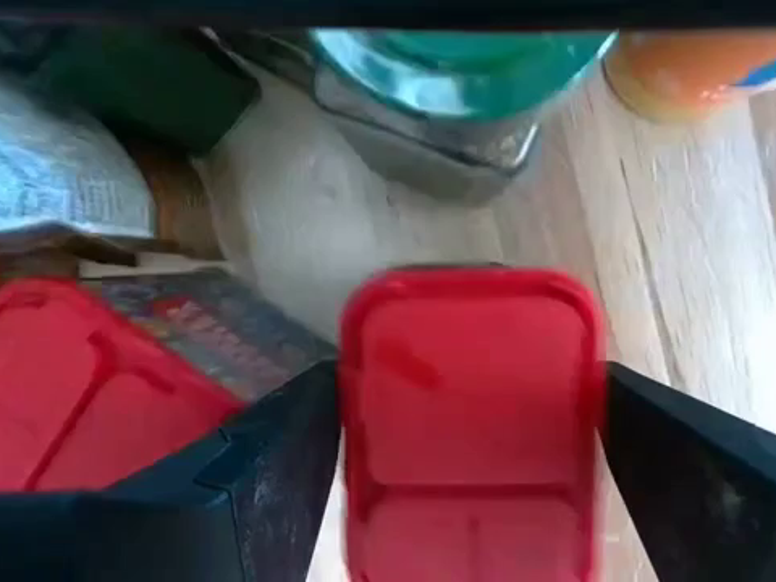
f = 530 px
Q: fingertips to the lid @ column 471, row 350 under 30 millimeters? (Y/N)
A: Y
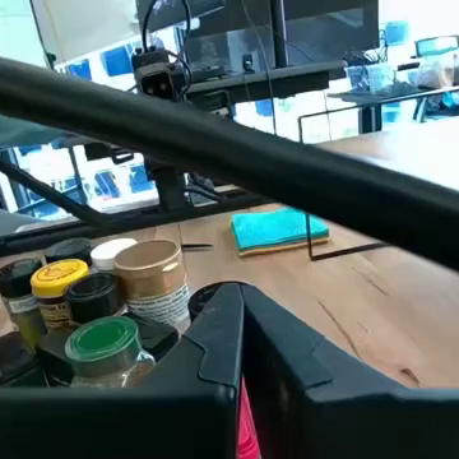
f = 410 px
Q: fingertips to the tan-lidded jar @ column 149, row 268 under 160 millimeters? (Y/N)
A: N
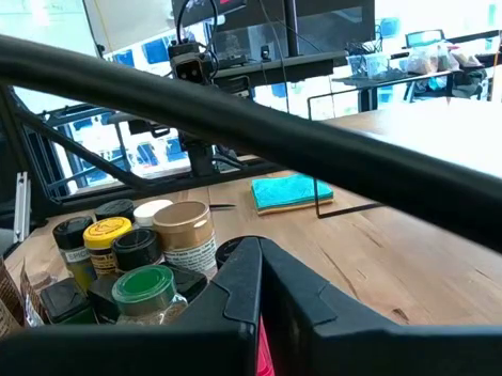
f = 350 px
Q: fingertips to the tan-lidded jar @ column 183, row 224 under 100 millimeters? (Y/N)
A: N
